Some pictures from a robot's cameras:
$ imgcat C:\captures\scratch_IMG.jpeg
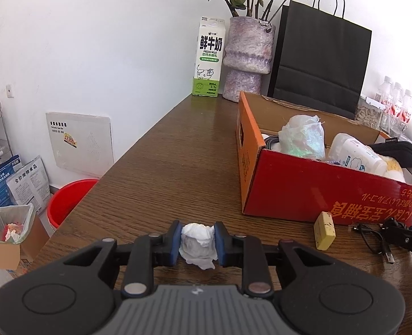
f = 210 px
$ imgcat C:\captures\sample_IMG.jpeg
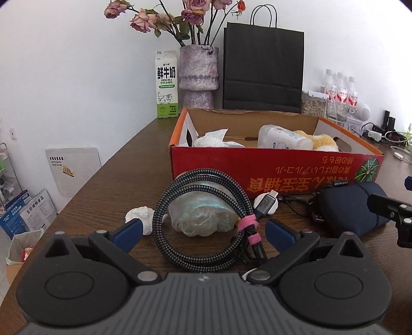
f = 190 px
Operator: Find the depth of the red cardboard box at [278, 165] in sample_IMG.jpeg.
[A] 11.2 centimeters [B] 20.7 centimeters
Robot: B
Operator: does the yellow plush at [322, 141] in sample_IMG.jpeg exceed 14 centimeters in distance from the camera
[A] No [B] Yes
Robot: B
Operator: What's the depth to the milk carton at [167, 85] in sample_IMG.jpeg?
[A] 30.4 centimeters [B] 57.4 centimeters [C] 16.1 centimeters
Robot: B
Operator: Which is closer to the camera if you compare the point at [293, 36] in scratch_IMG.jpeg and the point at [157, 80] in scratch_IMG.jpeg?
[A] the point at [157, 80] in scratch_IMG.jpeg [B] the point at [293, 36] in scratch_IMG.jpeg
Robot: B
